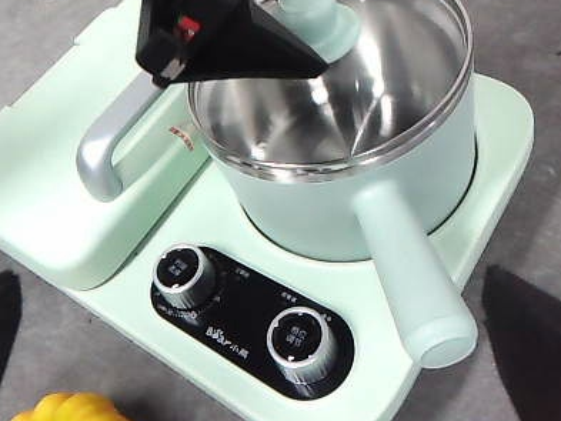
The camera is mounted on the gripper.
In the left-right direction, how far is the long side handle near (406, 271) from the fingers? Round it.
=> 7cm right.
For this image, determine the depth of the long side handle near (406, 271). Round it.
=> About 29cm.
